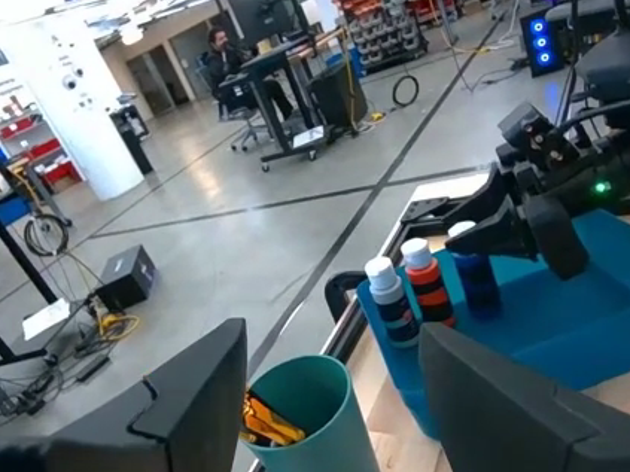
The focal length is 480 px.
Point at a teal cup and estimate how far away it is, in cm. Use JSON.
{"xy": [323, 468], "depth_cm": 30.8}
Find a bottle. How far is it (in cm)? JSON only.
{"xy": [386, 289], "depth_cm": 47.9}
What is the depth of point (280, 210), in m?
3.521
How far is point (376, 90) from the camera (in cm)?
528.3
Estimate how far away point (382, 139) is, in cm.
396.3
